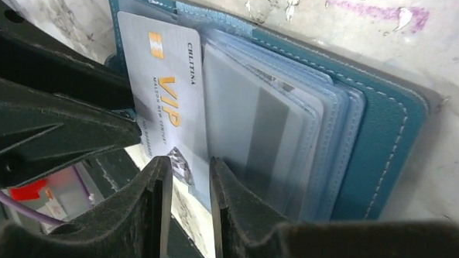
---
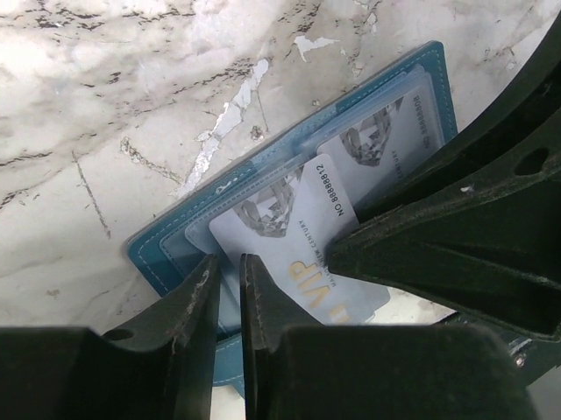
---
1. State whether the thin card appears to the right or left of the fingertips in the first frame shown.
left
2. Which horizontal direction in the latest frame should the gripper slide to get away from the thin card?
left
